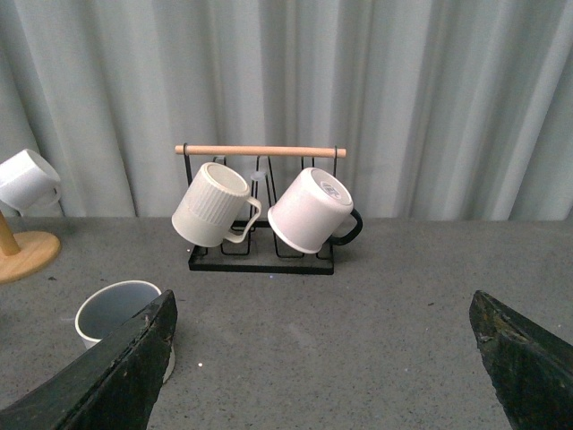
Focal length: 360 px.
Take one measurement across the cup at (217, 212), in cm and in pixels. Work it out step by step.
True span ≈ 11.7 cm
Edges: (197, 245), (240, 175)
Span in pixels = √((240 - 197)² + (245 - 175)²) = 82 px
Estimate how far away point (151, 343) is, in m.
0.083
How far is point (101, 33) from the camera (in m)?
0.553
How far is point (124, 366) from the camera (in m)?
0.072
